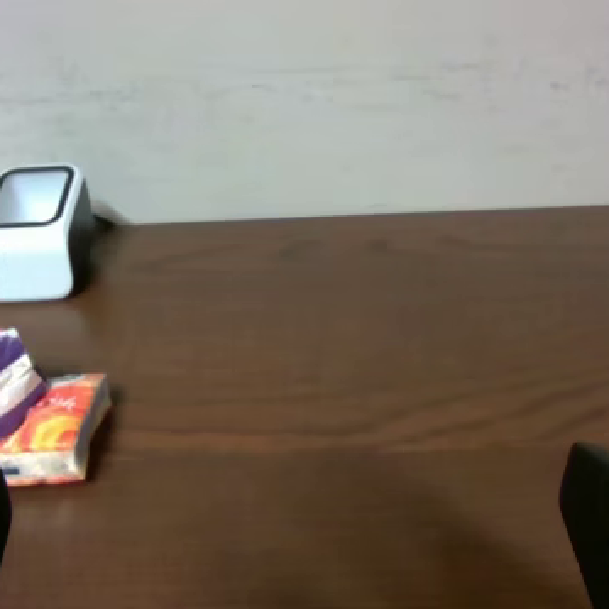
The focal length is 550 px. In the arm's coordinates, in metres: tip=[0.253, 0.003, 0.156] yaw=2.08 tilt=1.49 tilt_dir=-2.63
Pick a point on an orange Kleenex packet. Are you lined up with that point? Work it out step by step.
Orange Kleenex packet: pixel (39, 455)
Where the gripper would land, going straight down: below the picture
Gap right in the picture ≈ -0.132 m
Gap up in the picture ≈ 0.146 m
Picture right, in the arm's axes = (cos(yaw), sin(yaw)) = (cos(2.08), sin(2.08)) = (-0.487, 0.873)
Picture up, in the arm's axes = (-sin(yaw), cos(yaw)) = (-0.873, -0.487)
Move = gap right · picture right + gap up · picture up = -0.132 · (-0.487, 0.873) + 0.146 · (-0.873, -0.487) = (-0.063, -0.186) m
Target = tip + move = (0.253, 0.003) + (-0.063, -0.186) = (0.190, -0.183) m
Distance to move = √((-0.063)² + (-0.186)²) = 0.196 m
Lined up (within 0.02 m)? 0.196 ≥ 0.02, so no
